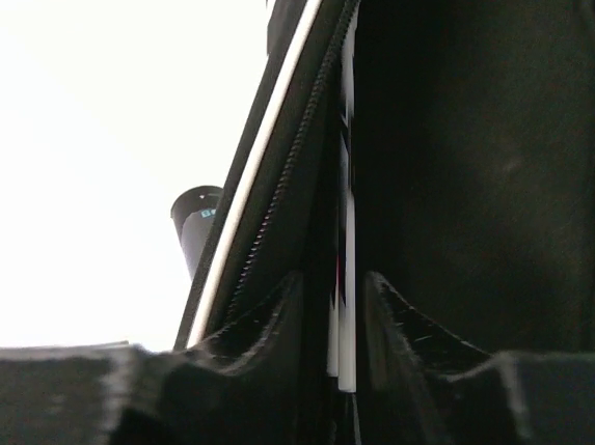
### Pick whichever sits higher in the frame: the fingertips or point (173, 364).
the fingertips

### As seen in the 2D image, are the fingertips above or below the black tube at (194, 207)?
below

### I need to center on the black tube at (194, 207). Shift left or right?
left

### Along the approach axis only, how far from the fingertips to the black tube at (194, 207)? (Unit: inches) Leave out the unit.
8.0

